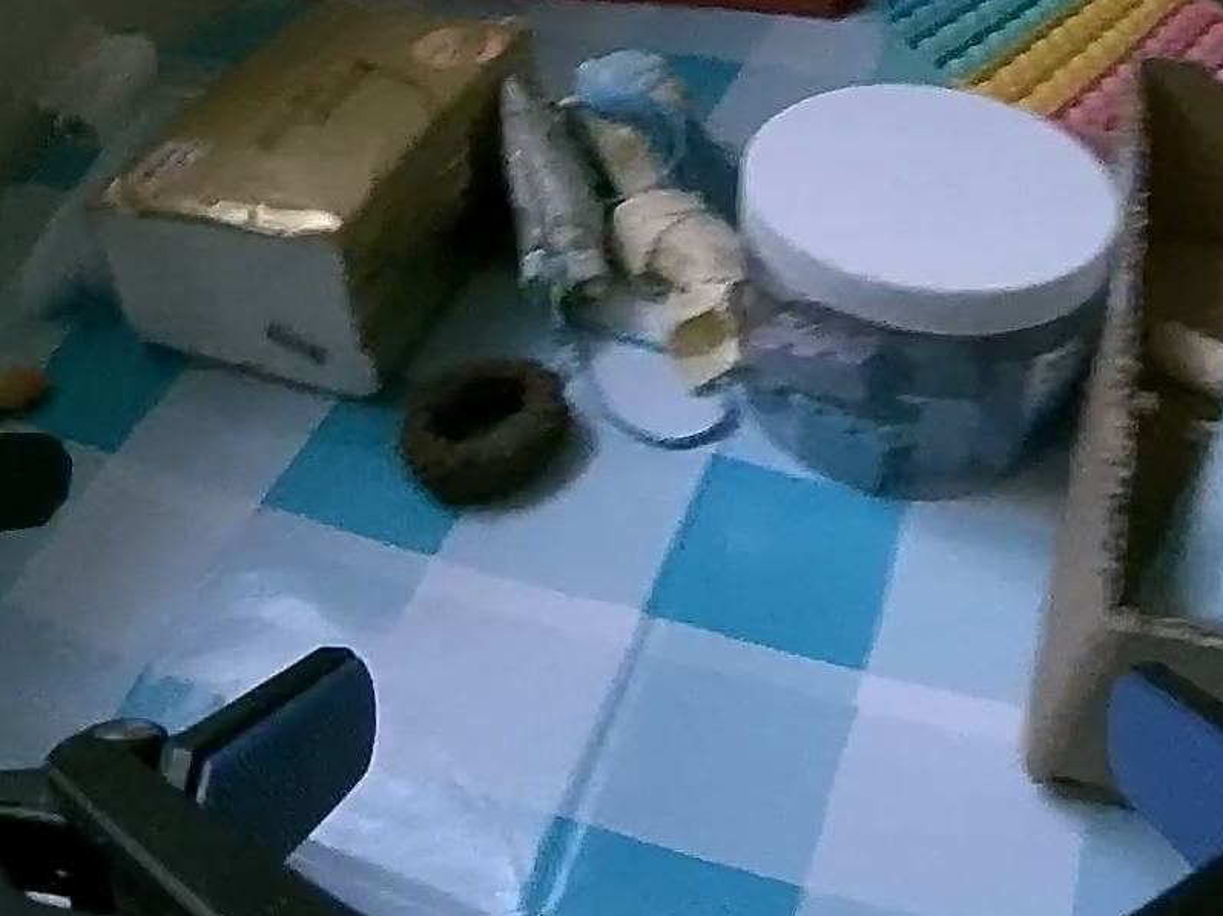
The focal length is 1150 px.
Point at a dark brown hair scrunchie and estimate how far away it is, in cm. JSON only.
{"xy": [484, 428], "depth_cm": 30.0}
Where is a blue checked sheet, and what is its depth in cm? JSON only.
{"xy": [726, 671], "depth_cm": 25.5}
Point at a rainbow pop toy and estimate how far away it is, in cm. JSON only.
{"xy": [1064, 34], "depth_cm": 48.5}
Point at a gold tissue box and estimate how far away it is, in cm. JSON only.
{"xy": [327, 210], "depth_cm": 27.9}
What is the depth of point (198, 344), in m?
0.313
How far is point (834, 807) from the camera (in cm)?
23.0
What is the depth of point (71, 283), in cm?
32.6
